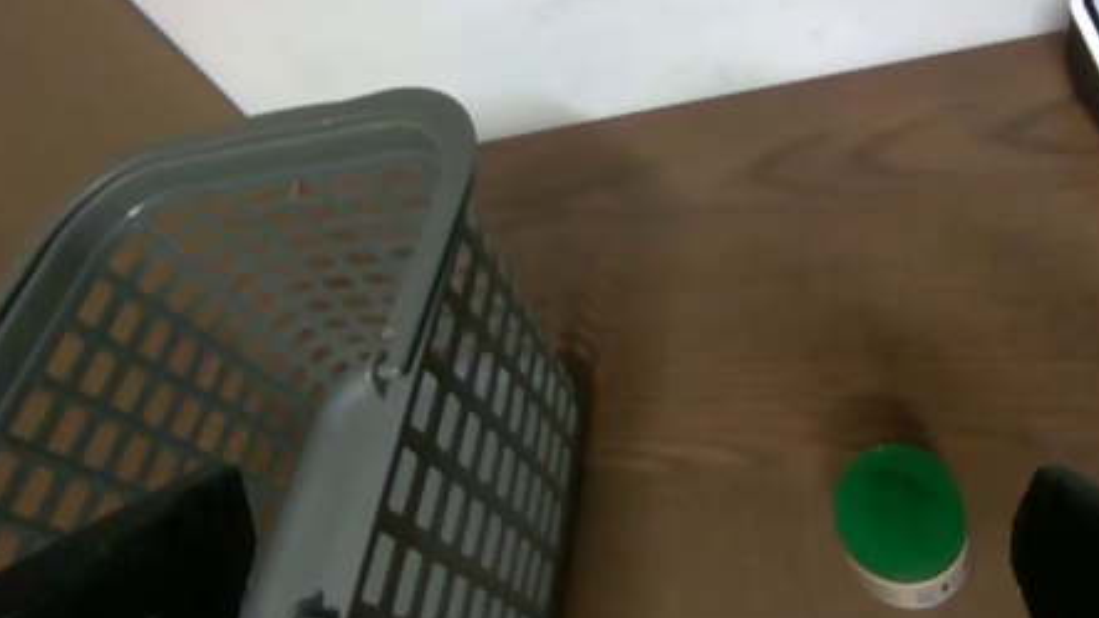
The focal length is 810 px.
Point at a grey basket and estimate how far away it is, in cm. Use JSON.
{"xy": [360, 311], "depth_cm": 58.8}
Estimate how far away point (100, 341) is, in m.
0.487
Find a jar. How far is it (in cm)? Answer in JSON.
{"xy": [899, 522], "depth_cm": 41.0}
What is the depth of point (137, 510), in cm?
7.9
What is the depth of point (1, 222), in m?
0.584
